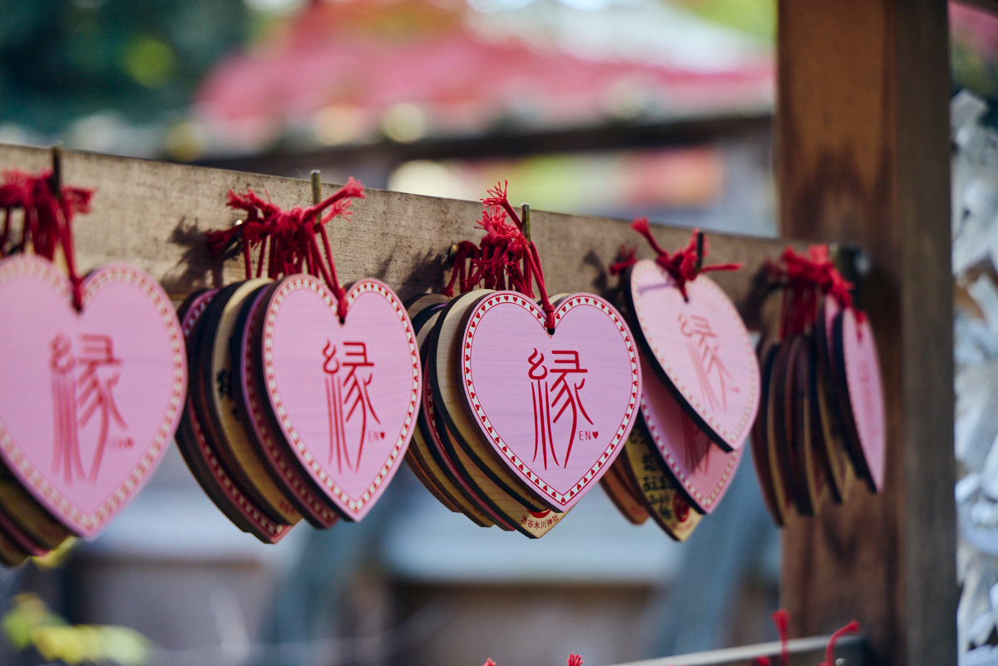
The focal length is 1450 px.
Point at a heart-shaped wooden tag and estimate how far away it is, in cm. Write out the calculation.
Location: (210, 459)
Opposite edges: (180, 304), (256, 537)
Size in pixels = √((256 − 180)² + (537 − 304)²) = 245 px
Actual size ≈ 8.3 cm
Distance from the camera = focal length × actual size ÷ size in pixels = 1450 × 8.3 ÷ 245 = 49.1 cm
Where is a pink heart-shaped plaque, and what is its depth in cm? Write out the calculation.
Location: (343, 385)
Opposite edges: (320, 280), (364, 514)
Size in pixels = √((364 − 320)² + (514 − 280)²) = 238 px
Actual size ≈ 8.0 cm
Distance from the camera = focal length × actual size ÷ size in pixels = 1450 × 8.0 ÷ 238 = 48.7 cm
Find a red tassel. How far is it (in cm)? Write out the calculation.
Location: (680, 258)
Opposite edges: (630, 228), (737, 270)
Size in pixels = √((737 − 630)² + (270 − 228)²) = 115 px
Actual size ≈ 4.8 cm
Distance from the camera = focal length × actual size ÷ size in pixels = 1450 × 4.8 ÷ 115 = 60.5 cm
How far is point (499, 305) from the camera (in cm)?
52.1
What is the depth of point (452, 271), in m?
0.57
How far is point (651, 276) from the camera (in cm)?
59.5
